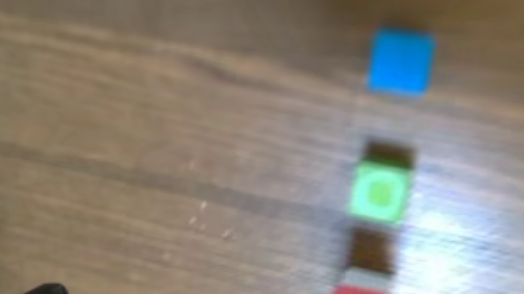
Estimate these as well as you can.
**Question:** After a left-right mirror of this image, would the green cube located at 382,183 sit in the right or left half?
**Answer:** Left

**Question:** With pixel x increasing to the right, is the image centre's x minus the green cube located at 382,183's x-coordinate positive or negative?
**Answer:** Negative

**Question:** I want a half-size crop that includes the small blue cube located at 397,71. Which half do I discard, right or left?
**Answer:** Left

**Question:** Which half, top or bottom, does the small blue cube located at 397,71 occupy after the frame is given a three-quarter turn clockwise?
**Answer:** Top

